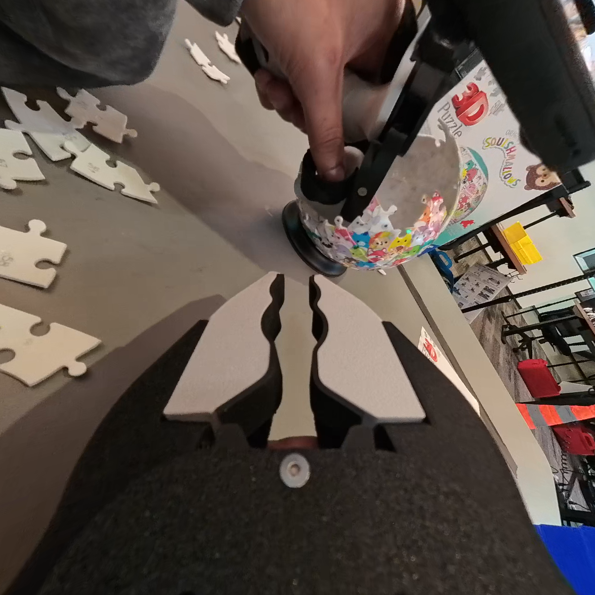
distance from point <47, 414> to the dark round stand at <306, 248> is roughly 0.192 m
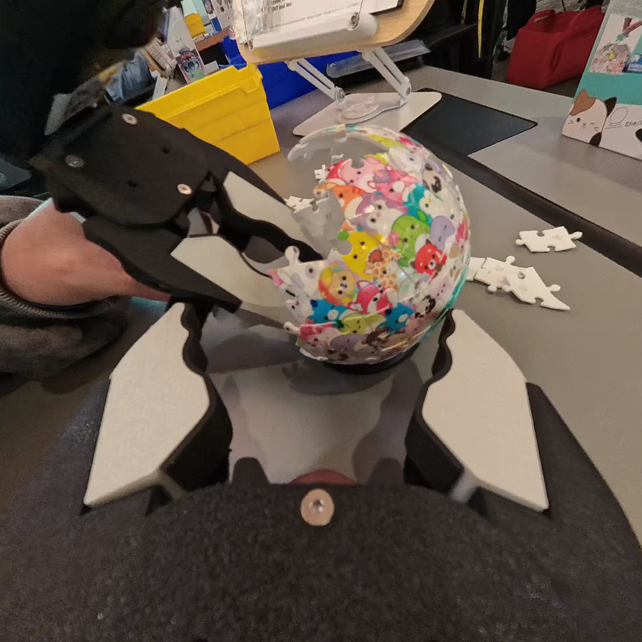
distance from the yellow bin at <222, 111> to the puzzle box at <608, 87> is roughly 0.452 m
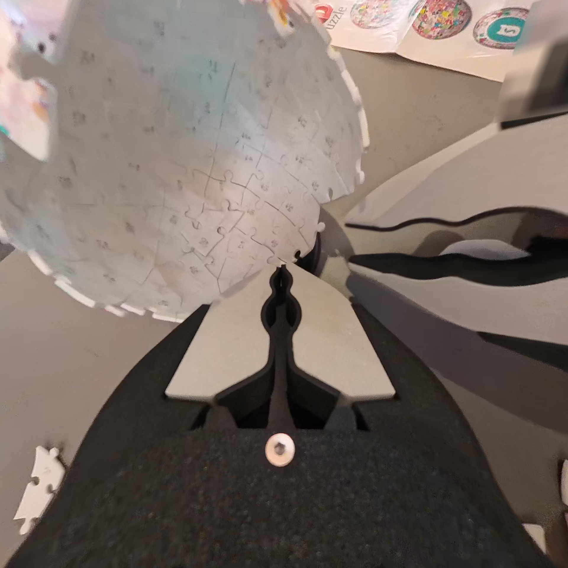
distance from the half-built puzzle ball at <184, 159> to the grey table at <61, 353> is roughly 0.172 m
